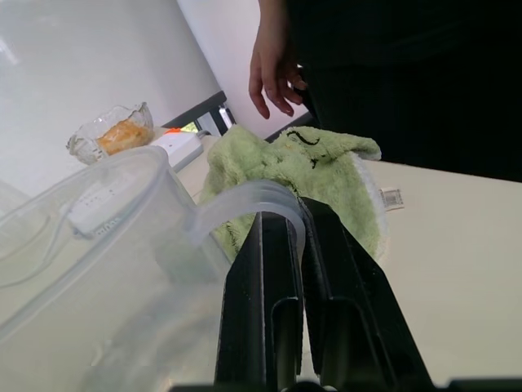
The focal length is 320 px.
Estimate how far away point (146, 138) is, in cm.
53.3
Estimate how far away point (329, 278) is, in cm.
6.2
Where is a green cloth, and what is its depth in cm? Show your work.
Pixel: (308, 159)
Endpoints: (212, 148), (369, 196)
Size in the image = √((369 − 212)² + (196 − 148)²) = 164 px
Real size ≈ 10.5 cm
Distance = focal length × real size ÷ size in the image = 320 × 10.5 ÷ 164 = 20.5 cm
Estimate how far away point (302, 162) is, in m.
0.21
